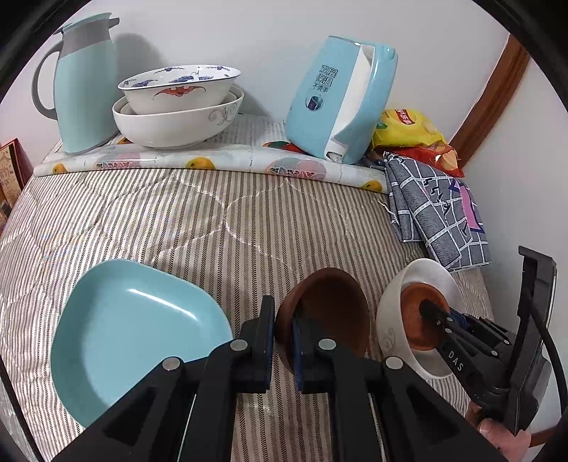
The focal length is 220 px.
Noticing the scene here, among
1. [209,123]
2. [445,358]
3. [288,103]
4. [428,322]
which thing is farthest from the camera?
[288,103]

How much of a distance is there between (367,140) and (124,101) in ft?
1.260

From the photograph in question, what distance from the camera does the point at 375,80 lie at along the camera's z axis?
170 millimetres

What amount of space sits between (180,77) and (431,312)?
48.9 centimetres

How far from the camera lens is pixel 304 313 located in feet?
0.337

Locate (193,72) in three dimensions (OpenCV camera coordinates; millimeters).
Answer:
(-151, -303, 265)

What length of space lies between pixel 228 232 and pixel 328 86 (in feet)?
0.768

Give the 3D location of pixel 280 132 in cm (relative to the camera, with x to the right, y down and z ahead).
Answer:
(0.0, -20.3, 34.8)

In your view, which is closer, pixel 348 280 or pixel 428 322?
pixel 348 280

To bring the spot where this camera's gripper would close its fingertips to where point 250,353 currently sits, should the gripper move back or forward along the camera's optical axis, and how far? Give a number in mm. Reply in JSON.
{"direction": "back", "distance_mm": 55}

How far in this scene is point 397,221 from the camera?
0.285m

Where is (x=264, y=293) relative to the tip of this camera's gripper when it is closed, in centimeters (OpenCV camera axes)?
(-1.5, 0.7, 6.4)

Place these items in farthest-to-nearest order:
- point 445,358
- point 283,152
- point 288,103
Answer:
point 288,103 > point 283,152 > point 445,358

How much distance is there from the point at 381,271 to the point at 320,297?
145mm

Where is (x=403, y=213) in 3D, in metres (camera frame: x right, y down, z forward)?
(0.174, -0.048, 0.271)

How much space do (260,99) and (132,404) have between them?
45.4cm

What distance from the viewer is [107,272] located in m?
0.136

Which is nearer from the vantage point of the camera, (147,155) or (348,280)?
(348,280)

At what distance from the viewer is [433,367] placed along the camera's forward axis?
0.147 metres

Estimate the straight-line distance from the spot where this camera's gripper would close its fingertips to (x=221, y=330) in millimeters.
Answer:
46

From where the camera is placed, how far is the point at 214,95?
0.707 feet

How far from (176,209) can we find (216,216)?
0.047 metres

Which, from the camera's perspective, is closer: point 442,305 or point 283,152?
point 442,305

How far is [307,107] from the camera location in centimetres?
26.6

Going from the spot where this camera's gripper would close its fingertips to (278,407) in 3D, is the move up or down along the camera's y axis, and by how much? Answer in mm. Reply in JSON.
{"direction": "down", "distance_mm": 96}

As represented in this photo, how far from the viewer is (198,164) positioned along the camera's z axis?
0.795 feet

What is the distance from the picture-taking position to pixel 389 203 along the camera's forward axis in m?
0.318
